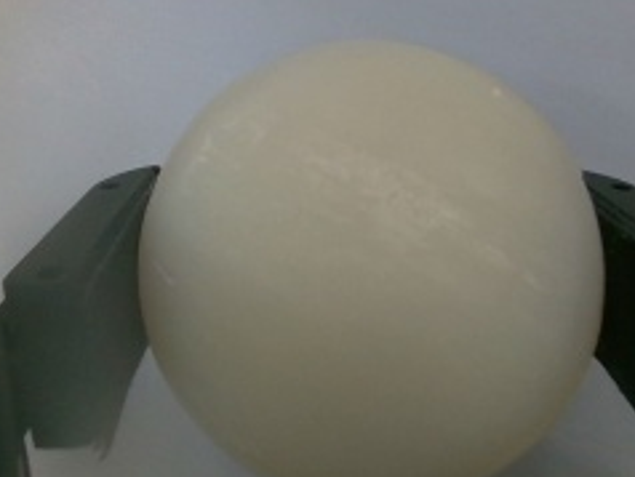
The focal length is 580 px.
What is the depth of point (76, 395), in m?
0.067
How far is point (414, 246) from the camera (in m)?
0.065
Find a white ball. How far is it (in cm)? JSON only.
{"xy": [374, 267], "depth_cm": 6.5}
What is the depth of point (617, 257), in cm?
7.9
